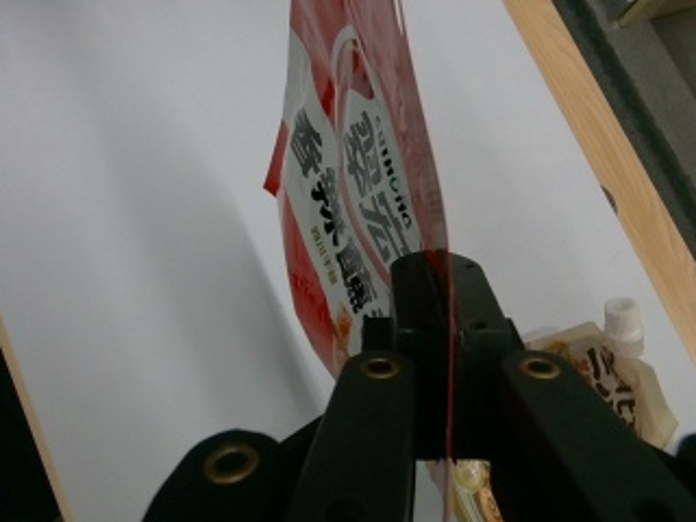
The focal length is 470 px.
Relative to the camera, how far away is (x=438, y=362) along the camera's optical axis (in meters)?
0.079

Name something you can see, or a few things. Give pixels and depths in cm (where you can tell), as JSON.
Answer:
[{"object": "pouch", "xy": [359, 196], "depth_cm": 14.7}, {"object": "pale spouted packet", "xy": [599, 377]}]

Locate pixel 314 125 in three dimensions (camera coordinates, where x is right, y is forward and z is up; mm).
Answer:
(-12, 169, 48)

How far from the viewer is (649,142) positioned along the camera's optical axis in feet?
4.250

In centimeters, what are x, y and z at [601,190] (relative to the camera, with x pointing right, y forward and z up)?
(25.1, 44.5, 7.0)

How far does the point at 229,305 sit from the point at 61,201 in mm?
134

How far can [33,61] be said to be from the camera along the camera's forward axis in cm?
36.5

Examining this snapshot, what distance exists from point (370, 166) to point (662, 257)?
0.465 meters

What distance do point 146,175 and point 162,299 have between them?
0.093 meters

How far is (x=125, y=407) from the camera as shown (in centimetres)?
32.1

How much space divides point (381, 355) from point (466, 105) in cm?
41.1

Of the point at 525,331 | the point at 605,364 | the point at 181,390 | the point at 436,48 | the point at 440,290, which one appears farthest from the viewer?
the point at 436,48

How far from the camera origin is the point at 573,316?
15.92 inches

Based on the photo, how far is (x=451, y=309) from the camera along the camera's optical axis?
8.4 centimetres

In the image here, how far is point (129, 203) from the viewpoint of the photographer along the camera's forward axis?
1.159 ft

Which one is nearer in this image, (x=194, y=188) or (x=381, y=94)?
(x=381, y=94)

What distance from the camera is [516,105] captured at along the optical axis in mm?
449

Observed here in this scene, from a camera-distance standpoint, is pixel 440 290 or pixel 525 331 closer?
pixel 440 290
